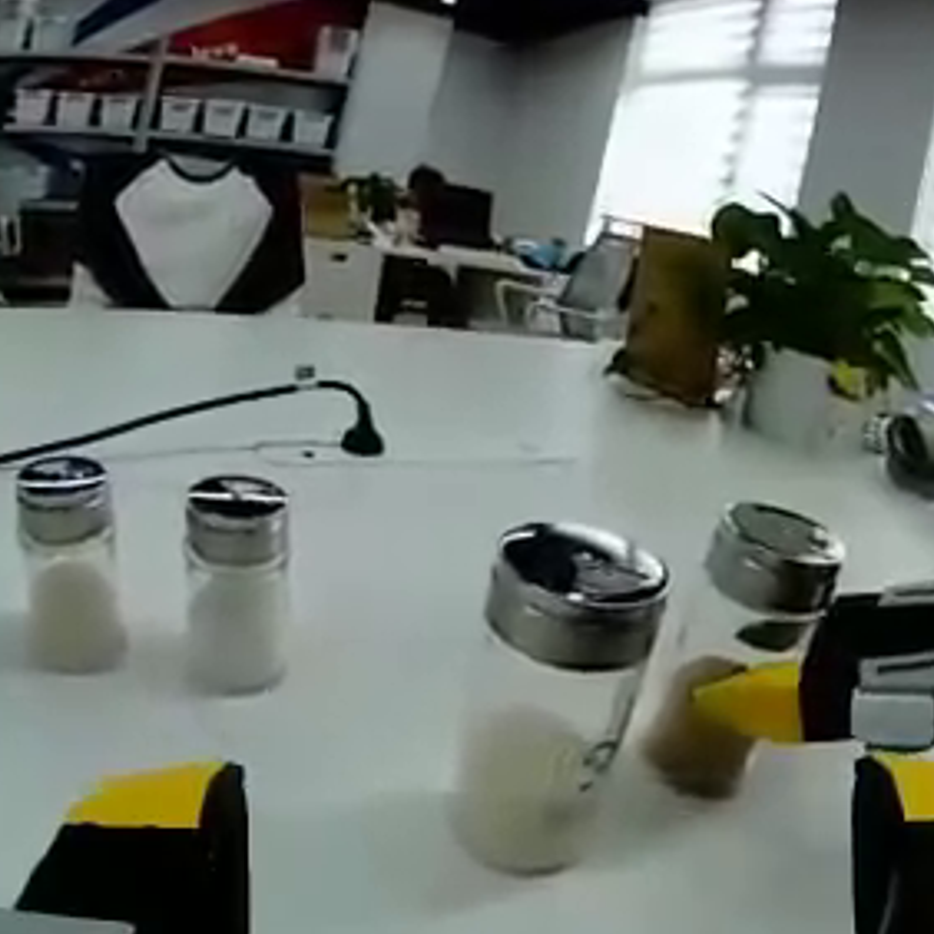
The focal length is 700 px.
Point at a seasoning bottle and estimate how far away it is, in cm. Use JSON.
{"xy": [574, 611], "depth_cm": 18.5}
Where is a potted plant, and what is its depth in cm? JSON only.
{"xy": [823, 296], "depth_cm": 88.0}
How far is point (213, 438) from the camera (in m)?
0.531
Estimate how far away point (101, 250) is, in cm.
96.5
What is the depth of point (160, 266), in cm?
104.9
